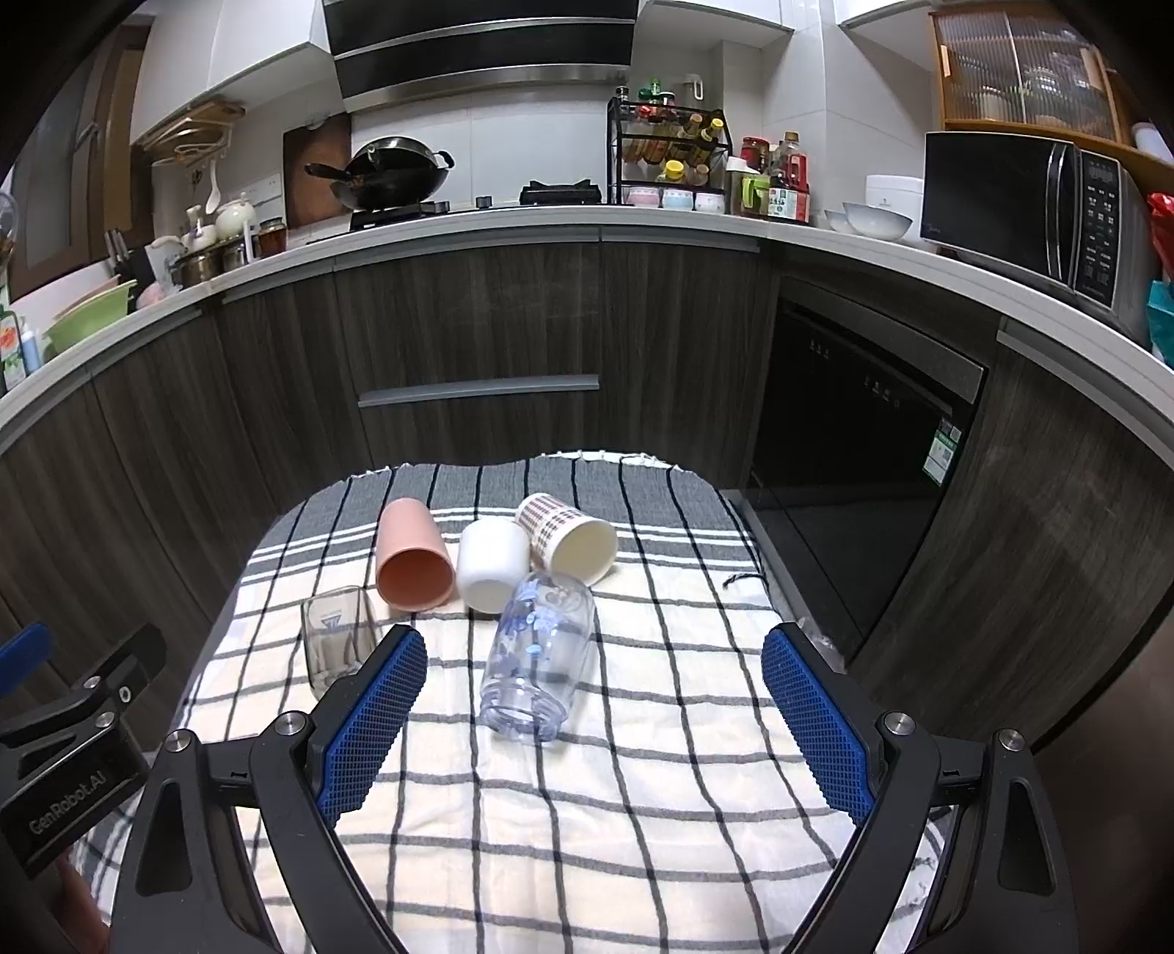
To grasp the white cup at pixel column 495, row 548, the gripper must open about 0.063 m.
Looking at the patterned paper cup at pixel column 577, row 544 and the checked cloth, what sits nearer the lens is the checked cloth.
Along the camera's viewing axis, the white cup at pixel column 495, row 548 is 0.380 m out.
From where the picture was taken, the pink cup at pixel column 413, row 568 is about 0.401 m away.
